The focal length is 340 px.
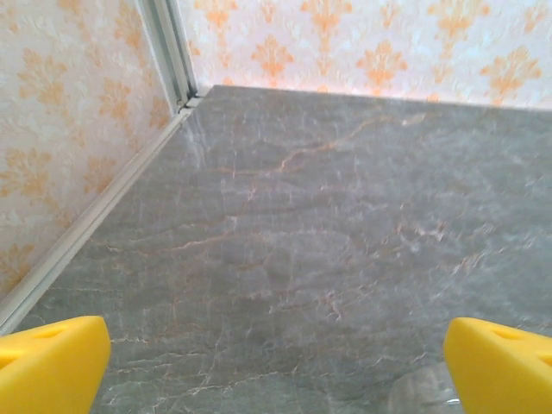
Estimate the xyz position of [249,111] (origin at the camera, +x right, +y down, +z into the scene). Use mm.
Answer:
(-28, -123, 435)

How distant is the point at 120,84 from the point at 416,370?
433mm

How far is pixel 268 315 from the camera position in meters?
0.243

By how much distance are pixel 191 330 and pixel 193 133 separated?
249 millimetres

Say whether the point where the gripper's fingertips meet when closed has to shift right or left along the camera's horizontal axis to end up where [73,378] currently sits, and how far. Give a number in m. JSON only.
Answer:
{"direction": "left", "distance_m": 0.048}

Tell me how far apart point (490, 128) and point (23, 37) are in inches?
18.65

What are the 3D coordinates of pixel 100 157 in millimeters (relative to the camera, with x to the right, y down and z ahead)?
(-209, -62, 412)

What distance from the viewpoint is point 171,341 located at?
0.235m

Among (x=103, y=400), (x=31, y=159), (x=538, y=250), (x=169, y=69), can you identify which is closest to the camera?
(x=103, y=400)

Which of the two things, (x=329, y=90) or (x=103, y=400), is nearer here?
(x=103, y=400)

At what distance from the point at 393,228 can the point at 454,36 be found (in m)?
0.246

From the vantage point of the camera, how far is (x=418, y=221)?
0.952 feet

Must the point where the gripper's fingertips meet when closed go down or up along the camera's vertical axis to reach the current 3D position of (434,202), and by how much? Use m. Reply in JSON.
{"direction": "up", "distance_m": 0.040}

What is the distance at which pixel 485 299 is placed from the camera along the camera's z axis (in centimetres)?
23.8

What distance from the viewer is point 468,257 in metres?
0.262

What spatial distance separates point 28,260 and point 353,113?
394mm

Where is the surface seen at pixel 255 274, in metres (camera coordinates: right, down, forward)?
(-0.013, 0.053, 0.267)

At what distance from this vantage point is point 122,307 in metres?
0.256

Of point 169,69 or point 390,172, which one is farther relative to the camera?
point 169,69

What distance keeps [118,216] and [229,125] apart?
172 mm

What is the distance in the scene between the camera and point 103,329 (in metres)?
0.093

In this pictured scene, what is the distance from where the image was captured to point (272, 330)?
9.23 inches

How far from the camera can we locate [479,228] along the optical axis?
11.00 inches

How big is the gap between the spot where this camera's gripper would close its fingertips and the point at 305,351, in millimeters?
145

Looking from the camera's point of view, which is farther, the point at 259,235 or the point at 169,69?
the point at 169,69

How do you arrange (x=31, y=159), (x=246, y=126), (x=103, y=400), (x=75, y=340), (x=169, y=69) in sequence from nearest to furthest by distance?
1. (x=75, y=340)
2. (x=103, y=400)
3. (x=31, y=159)
4. (x=246, y=126)
5. (x=169, y=69)

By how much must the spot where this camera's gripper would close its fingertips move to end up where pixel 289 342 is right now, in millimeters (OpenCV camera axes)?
(11, 56, 134)
